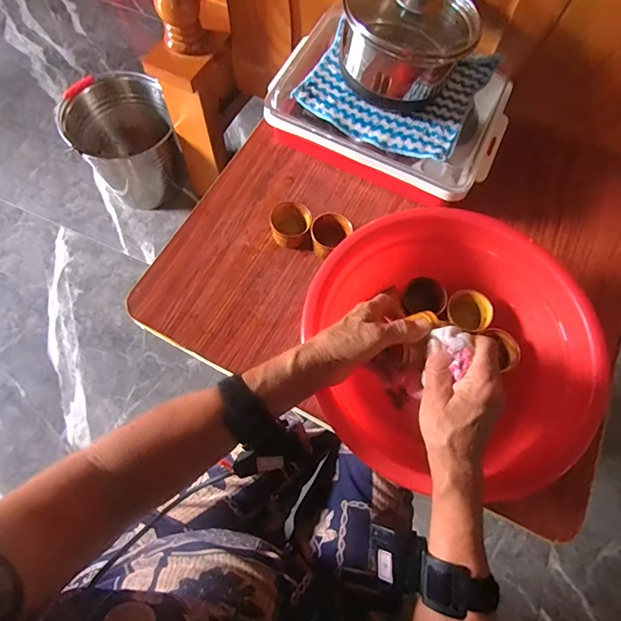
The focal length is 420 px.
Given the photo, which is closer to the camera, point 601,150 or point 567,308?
point 567,308

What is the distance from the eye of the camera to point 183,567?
0.37 metres

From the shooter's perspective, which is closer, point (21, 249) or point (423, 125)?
point (423, 125)

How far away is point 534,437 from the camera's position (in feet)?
1.44

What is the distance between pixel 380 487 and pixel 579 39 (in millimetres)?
581

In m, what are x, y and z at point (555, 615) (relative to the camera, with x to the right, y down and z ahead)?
(0.481, 0.599, 0.822)

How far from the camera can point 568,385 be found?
0.44 meters

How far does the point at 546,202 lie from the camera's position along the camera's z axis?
2.074 ft

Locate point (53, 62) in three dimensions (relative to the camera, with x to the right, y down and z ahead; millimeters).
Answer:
(-801, -771, 1303)

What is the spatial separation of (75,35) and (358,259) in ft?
4.84

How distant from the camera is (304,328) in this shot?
42.7 centimetres

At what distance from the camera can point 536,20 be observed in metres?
0.50

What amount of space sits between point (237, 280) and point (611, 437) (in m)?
0.97

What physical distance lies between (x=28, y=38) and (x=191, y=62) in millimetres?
918

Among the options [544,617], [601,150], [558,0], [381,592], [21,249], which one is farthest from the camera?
[21,249]

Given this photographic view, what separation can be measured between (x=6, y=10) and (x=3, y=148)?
0.59 m

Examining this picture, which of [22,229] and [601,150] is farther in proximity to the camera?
[22,229]

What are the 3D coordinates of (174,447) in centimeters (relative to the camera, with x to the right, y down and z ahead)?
(-10.6, 10.7, 32.8)

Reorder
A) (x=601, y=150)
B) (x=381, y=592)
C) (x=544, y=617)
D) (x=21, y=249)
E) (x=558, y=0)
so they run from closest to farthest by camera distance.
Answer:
(x=381, y=592) → (x=558, y=0) → (x=601, y=150) → (x=544, y=617) → (x=21, y=249)

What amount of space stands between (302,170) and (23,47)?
1.30 m

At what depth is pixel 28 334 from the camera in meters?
0.98

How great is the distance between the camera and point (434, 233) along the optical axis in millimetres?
501

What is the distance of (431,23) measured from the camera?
1.667ft
